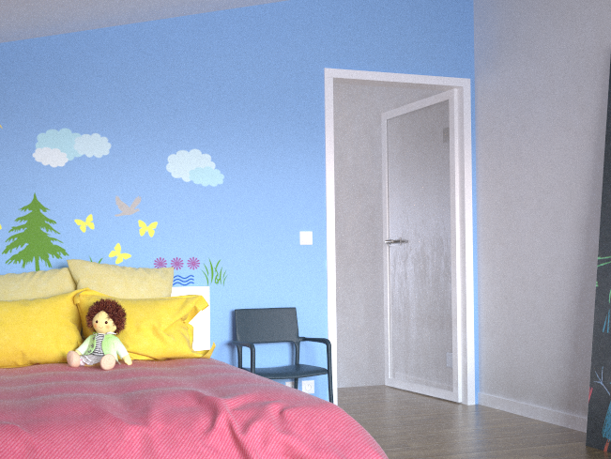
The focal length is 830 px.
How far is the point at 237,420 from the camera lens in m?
2.69

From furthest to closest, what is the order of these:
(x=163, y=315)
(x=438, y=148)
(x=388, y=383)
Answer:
(x=388, y=383) → (x=438, y=148) → (x=163, y=315)

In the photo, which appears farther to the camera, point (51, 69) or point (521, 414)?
point (521, 414)

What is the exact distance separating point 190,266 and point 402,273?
192 centimetres

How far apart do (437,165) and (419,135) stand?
1.08 feet

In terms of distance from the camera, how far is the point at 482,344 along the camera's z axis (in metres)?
5.41

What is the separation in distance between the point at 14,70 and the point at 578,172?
3.10 meters

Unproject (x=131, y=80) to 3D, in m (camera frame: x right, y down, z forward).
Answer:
(-0.98, -0.84, 4.70)

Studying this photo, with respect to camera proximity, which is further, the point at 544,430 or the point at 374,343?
the point at 374,343

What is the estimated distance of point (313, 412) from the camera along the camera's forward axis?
279 cm

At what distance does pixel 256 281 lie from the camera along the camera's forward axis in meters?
4.92

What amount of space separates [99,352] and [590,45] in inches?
118

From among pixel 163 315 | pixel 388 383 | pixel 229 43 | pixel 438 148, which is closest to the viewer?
pixel 163 315

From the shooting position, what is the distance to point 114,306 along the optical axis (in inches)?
149

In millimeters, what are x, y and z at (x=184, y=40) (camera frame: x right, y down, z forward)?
(-701, -1088, 4830)

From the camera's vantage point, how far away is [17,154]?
4453mm

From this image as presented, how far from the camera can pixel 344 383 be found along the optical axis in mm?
7415

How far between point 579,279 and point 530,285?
428 millimetres

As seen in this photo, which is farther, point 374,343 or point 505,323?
point 374,343

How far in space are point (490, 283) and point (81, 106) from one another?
8.97 ft

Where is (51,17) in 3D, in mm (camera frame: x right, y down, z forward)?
(-1288, -1072, 4210)

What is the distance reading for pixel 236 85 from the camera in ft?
16.2

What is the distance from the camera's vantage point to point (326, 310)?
5.08 metres
